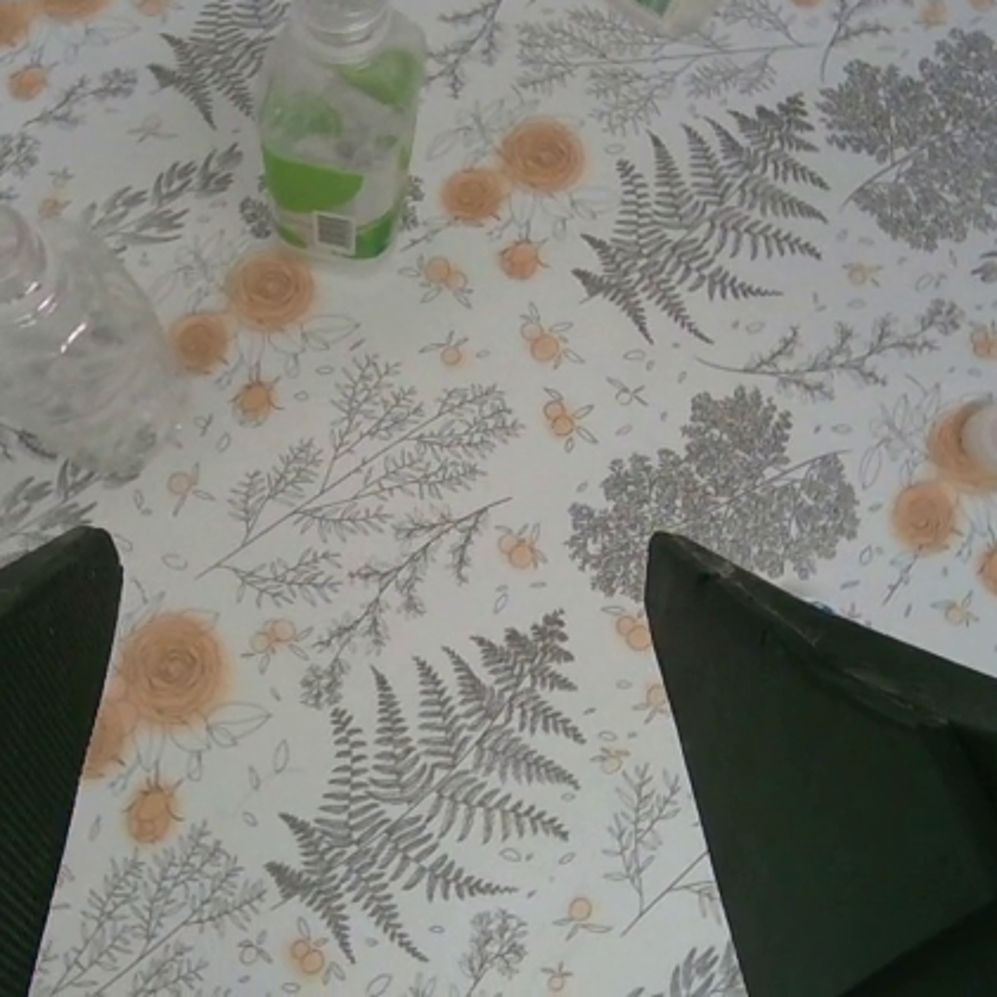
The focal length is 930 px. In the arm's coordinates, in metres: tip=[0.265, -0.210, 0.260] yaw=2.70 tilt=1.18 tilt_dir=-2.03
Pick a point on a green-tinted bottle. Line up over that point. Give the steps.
Green-tinted bottle: at (339, 110)
Where the gripper would land: (360, 659)
Gap right in the image ≈ -0.010 m
Gap up in the image ≈ 0.172 m
Image right, in the arm's axes = (cos(yaw), sin(yaw)) = (cos(2.70), sin(2.70)) = (-0.904, 0.427)
Image up, in the arm's axes = (-sin(yaw), cos(yaw)) = (-0.427, -0.904)
Move = gap right × image right + gap up × image up = -0.010 × (-0.904, 0.427) + 0.172 × (-0.427, -0.904) = (-0.064, -0.160) m
Goal = tip + move = (0.265, -0.210) + (-0.064, -0.160) = (0.201, -0.370) m
Distance to move = √((-0.064)² + (-0.160)²) = 0.172 m
Lined up already (within 0.02 m)? 0.172 ≥ 0.02, so no
